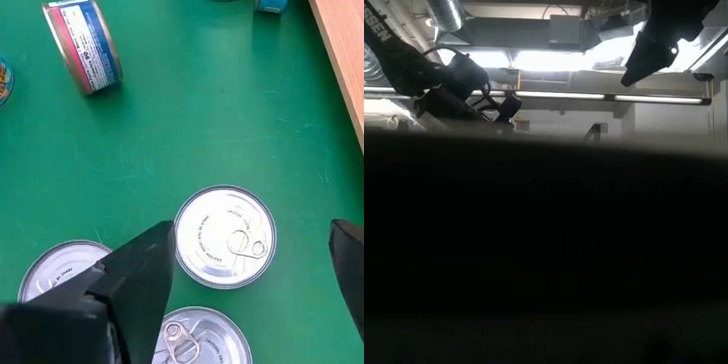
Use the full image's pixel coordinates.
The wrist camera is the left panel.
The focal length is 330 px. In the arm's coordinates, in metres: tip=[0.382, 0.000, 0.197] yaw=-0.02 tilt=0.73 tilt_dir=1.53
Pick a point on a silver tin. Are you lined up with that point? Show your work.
Silver tin: at (224, 236)
Going straight down, the gripper lands at: (229, 279)
Offset right in the image ≈ -0.004 m
Offset up in the image ≈ 0.034 m
Image right, in the arm's axes = (cos(yaw), sin(yaw)) = (cos(-0.02), sin(-0.02)) = (1.000, -0.020)
Image up, in the arm's axes = (-sin(yaw), cos(yaw)) = (0.020, 1.000)
Move = offset right × image right + offset up × image up = -0.004 × (1.000, -0.020) + 0.034 × (0.020, 1.000) = (-0.003, 0.034) m
Target = tip + move = (0.382, 0.000) + (-0.003, 0.034) = (0.379, 0.034) m
Length of the move = √((-0.003)² + 0.034²) = 0.034 m
Lined up (within 0.02 m)? 0.034 ≥ 0.02, so no
